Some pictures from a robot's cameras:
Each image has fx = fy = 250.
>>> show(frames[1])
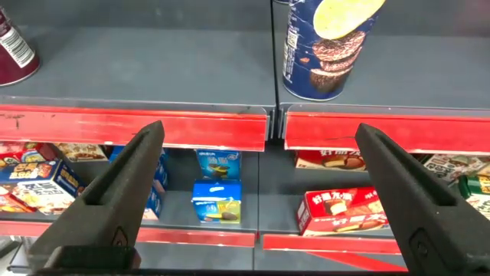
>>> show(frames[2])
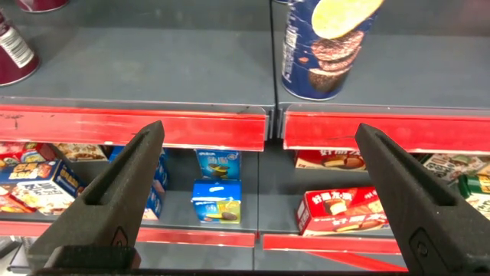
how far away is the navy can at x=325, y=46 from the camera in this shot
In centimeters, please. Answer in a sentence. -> In camera coordinates, the navy can at x=325, y=46 has a depth of 22.3 centimetres.
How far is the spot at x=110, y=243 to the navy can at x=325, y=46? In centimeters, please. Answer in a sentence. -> The 3D distance between the spot at x=110, y=243 and the navy can at x=325, y=46 comes to 21.9 centimetres.
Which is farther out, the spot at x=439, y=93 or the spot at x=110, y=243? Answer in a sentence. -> In terms of distance to the camera, between the spot at x=439, y=93 and the spot at x=110, y=243 the larger belongs to the spot at x=439, y=93.
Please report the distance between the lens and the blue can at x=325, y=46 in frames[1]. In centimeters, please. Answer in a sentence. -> The range from the camera to the blue can at x=325, y=46 in frames[1] is 22.3 centimetres.
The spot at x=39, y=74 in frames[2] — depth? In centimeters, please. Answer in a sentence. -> From the lens, the spot at x=39, y=74 in frames[2] is about 30.3 centimetres away.
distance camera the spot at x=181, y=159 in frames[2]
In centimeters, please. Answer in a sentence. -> From where the picture was taken, the spot at x=181, y=159 in frames[2] is about 82.1 centimetres away.
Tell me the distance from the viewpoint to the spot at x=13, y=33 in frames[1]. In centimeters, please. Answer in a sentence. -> The z-distance from the camera to the spot at x=13, y=33 in frames[1] is 26.6 centimetres.
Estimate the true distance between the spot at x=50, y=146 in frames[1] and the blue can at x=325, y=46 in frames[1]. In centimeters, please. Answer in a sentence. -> Measured point to point, the spot at x=50, y=146 in frames[1] and the blue can at x=325, y=46 in frames[1] are 81.4 centimetres apart.
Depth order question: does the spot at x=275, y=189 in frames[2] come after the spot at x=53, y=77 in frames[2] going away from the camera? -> Yep.
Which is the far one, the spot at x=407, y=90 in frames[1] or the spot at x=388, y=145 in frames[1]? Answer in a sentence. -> As for the spot at x=407, y=90 in frames[1] and the spot at x=388, y=145 in frames[1], the farther away is the spot at x=407, y=90 in frames[1].
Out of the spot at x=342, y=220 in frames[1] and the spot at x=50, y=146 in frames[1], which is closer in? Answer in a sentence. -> Between the spot at x=342, y=220 in frames[1] and the spot at x=50, y=146 in frames[1], the one that comes first in depth is the spot at x=342, y=220 in frames[1].
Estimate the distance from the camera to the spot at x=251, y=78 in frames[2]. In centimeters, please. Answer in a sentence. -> The z-distance from the camera to the spot at x=251, y=78 in frames[2] is 29.5 centimetres.
